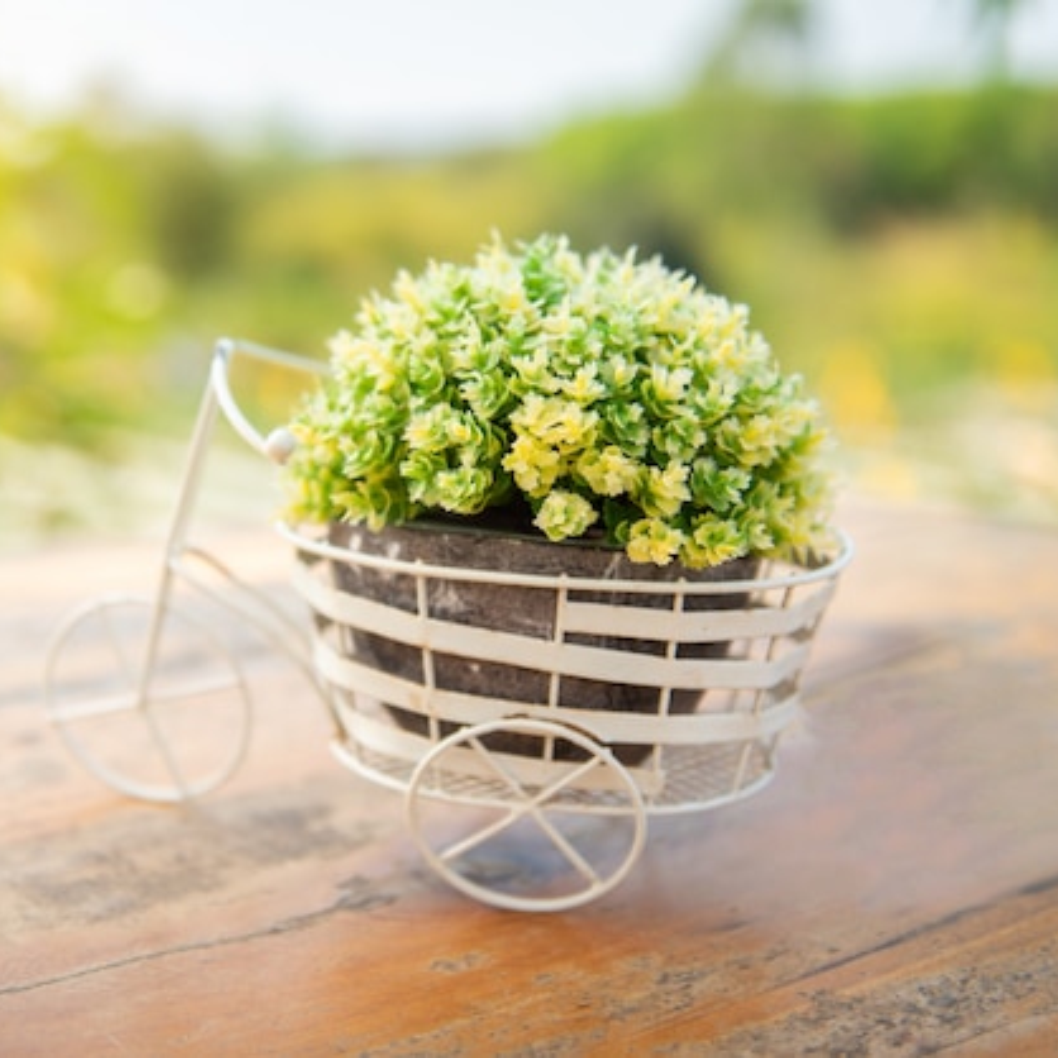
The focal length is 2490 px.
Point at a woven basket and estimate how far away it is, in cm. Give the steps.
Position in the image: (558, 654)
Endpoints: (315, 628), (796, 679)
Apparent size = √((796 - 315)² + (679 - 628)²) = 484 px
Physical size ≈ 13.6 cm
Distance = focal length × physical size / apparent size = 2490 × 13.6 / 484 = 70.0 cm
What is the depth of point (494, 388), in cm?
67.9
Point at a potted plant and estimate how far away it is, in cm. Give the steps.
Position in the image: (553, 449)
Endpoints: (289, 464), (821, 439)
Apparent size = √((821 - 289)² + (464 - 439)²) = 533 px
Physical size ≈ 14.7 cm
Distance = focal length × physical size / apparent size = 2490 × 14.7 / 533 = 68.7 cm
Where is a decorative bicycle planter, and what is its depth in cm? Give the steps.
Position in the image: (434, 727)
Endpoints: (54, 644), (783, 727)
Apparent size = √((783 - 54)² + (727 - 644)²) = 734 px
Physical size ≈ 21.3 cm
Distance = focal length × physical size / apparent size = 2490 × 21.3 / 734 = 72.3 cm
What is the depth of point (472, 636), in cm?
68.8
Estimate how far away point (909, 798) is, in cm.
80.9
